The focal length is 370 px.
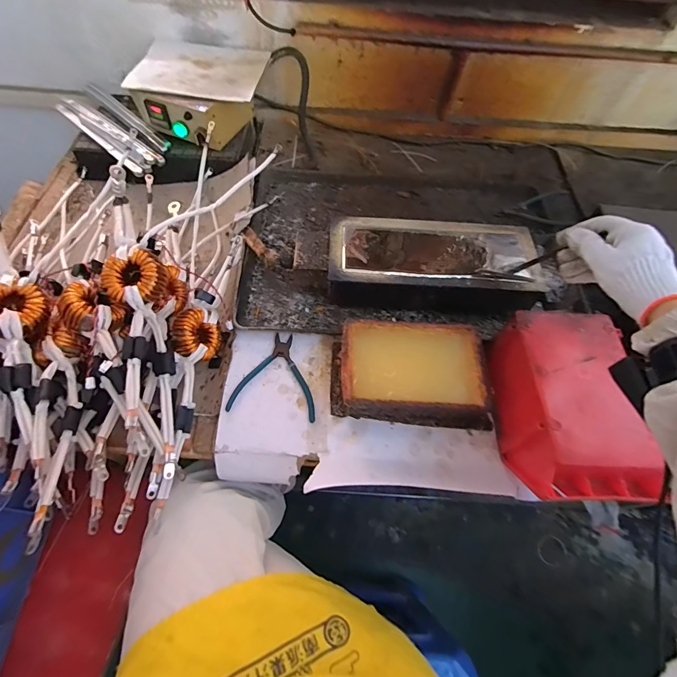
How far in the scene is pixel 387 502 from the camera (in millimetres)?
1238

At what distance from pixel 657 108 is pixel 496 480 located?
3.311 ft

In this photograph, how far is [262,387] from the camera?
565 millimetres

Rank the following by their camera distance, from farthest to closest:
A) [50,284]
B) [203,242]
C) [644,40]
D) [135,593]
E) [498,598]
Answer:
[498,598] > [644,40] > [203,242] > [50,284] > [135,593]

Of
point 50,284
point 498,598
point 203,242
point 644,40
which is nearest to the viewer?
point 50,284

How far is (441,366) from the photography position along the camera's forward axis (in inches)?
21.41

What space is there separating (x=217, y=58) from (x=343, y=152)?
0.331m

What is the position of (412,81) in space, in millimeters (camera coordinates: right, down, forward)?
(174, -607, 865)

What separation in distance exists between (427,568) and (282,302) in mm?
1016

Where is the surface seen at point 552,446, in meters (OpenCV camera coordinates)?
(0.244, 0.123, 0.438)

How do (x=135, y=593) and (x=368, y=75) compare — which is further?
(x=368, y=75)

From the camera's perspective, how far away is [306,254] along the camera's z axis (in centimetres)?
60.6

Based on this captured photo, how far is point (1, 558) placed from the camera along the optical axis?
45.4 centimetres

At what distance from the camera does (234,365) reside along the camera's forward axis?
0.580 meters

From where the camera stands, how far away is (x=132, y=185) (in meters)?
0.746

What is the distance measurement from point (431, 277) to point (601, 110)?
2.472ft

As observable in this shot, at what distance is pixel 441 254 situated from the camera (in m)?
0.627

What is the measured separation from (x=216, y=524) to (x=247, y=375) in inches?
8.01

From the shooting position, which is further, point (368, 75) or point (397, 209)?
point (368, 75)

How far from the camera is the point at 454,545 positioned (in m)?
1.203

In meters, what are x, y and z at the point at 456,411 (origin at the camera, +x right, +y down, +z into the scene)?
(0.157, 0.096, 0.505)

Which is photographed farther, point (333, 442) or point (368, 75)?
point (368, 75)

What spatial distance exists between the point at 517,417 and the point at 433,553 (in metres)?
0.908
